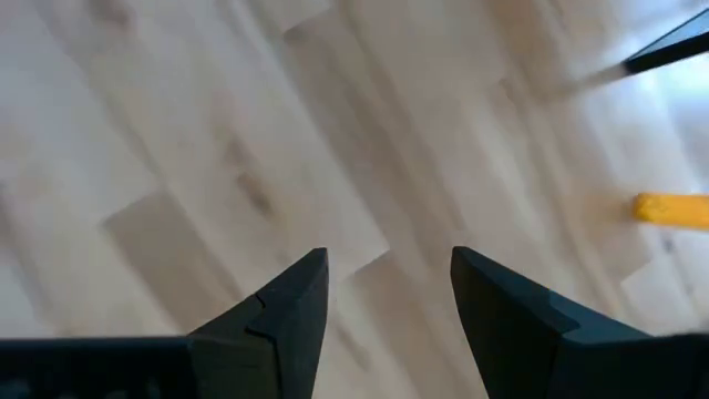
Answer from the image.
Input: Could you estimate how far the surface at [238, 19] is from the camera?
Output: 8.0 in
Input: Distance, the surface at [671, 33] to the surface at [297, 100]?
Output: 10.6 in
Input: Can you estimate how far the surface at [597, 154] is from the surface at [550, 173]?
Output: 1.6 in
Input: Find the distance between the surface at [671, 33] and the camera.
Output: 10.0 in
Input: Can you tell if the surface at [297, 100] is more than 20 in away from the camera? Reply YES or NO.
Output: NO
